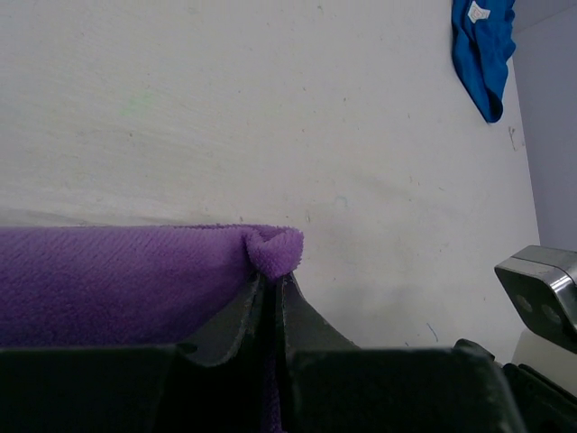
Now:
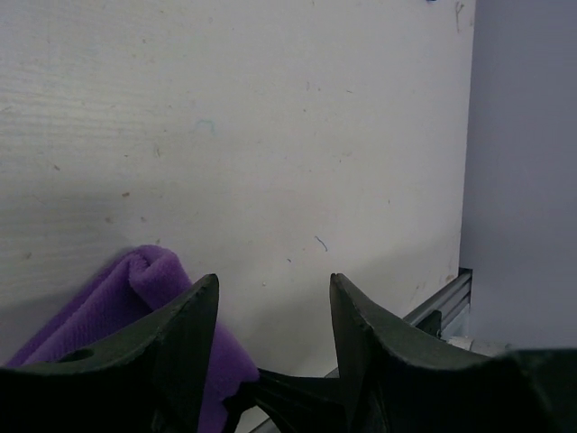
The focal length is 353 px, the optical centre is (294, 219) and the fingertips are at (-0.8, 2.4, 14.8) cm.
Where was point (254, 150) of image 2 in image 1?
[375, 227]
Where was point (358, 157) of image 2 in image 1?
[454, 248]
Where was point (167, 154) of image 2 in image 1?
[315, 220]
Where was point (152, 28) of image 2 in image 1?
[308, 122]
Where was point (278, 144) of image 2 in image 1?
[392, 226]
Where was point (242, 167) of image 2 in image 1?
[367, 241]
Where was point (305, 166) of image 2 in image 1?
[413, 249]
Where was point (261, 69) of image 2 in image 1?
[377, 161]
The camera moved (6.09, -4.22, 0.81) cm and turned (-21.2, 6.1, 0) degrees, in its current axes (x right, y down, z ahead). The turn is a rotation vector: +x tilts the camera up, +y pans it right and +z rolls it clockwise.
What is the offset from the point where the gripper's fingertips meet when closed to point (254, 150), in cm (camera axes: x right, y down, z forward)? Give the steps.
Match in image 1: (375, 227)
Lens distortion: small
With the camera's turn undone = (375, 227) rotated by (21.2, -6.1, 0) degrees = (340, 92)
Shift in x = 340 - 254 = 86 px
Pixels from centre = 340 - 294 = 46 px
Depth = (focal length * move right - pixels from centre * move ahead) / shift = (353 * 6.09 - 46 * 0.81) / 86 = (2149.77 - 37.26) / 86 = 2112.51 / 86 = 24.6 cm
Right of the camera = (x - centre x) * depth / focal length = (254 - 294) * 24.6 / 353 = -2.8 cm
Down from the camera = (y - centre y) * depth / focal length = (150 - 219) * 24.6 / 353 = -4.8 cm
From the fingertips = (right, down, depth) - fingertips = (-2.8, -4.8, 24.6) - (-0.8, 2.4, 14.8) = (-2.0, -7.2, 9.8) cm
Between the fingers? no
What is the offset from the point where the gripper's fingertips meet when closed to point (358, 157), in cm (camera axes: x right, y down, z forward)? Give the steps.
Match in image 1: (454, 248)
Lens distortion: small
With the camera's turn undone = (454, 248) rotated by (21.2, -6.1, 0) degrees = (415, 116)
Shift in x = 415 - 358 = 57 px
Pixels from centre = 415 - 294 = 121 px
Depth = (focal length * move right - pixels from centre * move ahead) / shift = (353 * 6.09 - 121 * 0.81) / 57 = (2149.77 - 98.01) / 57 = 2051.76 / 57 = 36.0 cm
Right of the camera = (x - centre x) * depth / focal length = (358 - 294) * 36.0 / 353 = 6.5 cm
Down from the camera = (y - centre y) * depth / focal length = (157 - 219) * 36.0 / 353 = -6.3 cm
From the fingertips = (right, down, depth) - fingertips = (6.5, -6.3, 36.0) - (-0.8, 2.4, 14.8) = (7.3, -8.7, 21.2) cm
Between the fingers? no
